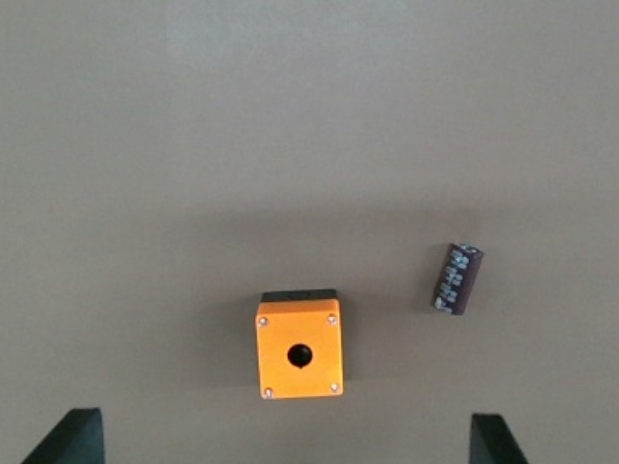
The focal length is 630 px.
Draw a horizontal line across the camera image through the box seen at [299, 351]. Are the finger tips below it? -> Yes.
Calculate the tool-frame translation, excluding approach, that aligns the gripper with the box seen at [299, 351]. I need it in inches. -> Left by 0.6 inches and down by 4.6 inches.
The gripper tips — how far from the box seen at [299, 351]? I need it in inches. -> 15.6 inches.
